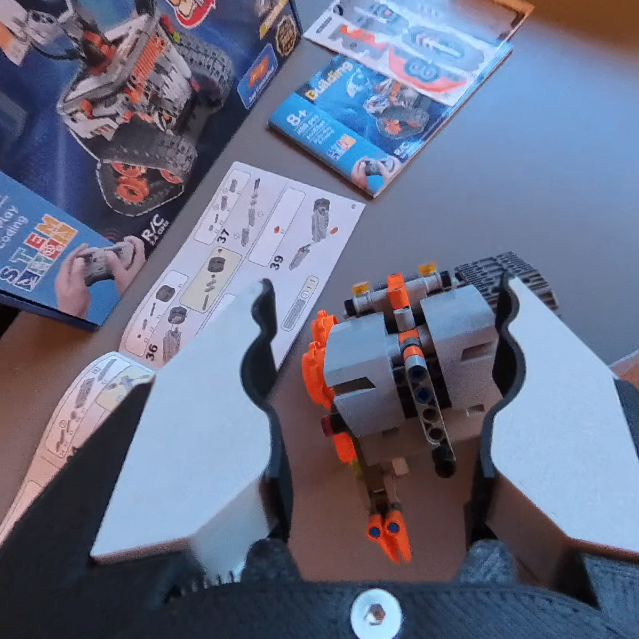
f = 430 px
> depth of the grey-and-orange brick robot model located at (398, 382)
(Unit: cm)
about 15.7cm
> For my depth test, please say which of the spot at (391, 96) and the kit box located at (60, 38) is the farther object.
the spot at (391, 96)
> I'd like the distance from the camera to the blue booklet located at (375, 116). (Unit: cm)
about 36.0cm
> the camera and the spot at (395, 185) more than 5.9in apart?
yes
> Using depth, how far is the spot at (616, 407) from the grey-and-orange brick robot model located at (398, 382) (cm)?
about 8.7cm
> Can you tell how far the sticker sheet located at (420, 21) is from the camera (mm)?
about 378mm
